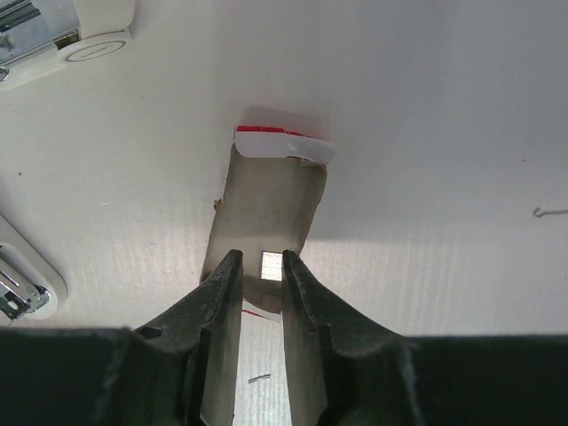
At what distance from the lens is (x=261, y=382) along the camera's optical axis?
19.1 centimetres

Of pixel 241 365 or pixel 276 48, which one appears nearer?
pixel 276 48

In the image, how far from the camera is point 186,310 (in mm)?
87

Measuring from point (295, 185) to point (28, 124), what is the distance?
11.1 centimetres

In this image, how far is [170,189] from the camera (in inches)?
6.13

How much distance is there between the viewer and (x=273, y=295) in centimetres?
16.4

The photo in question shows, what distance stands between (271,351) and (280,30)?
0.14 metres

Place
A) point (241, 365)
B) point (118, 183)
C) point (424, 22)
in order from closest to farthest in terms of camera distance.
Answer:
point (424, 22) → point (118, 183) → point (241, 365)

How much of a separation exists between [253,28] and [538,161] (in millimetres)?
114

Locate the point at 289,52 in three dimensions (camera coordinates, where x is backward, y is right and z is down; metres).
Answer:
(-0.134, 0.002, -0.056)

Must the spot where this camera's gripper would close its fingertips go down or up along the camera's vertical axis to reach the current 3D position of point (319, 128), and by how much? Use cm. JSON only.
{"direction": "up", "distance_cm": 4.9}

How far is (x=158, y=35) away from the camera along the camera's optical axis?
0.441 feet

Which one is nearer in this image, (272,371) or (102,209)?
(102,209)

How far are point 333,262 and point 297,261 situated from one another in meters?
0.04

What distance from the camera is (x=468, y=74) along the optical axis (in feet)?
0.44

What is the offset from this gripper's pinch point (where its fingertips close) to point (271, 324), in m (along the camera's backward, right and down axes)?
(-0.029, 0.003, 0.035)

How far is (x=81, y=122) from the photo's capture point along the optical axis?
14.7cm

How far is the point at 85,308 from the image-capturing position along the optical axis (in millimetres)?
181

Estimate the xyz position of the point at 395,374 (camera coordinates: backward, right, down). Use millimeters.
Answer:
(-33, 9, 14)

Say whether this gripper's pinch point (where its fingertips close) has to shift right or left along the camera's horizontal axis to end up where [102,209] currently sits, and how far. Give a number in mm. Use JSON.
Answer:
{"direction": "left", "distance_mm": 69}

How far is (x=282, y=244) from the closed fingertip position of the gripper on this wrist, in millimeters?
11

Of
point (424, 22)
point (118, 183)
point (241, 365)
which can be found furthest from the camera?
point (241, 365)

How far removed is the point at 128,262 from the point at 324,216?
0.09m

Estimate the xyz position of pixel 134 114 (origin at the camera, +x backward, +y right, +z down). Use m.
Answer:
(-0.145, -0.058, -0.038)

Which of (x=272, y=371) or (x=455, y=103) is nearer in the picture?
(x=455, y=103)

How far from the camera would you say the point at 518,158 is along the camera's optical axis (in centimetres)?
14.4

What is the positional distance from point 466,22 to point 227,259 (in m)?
0.11
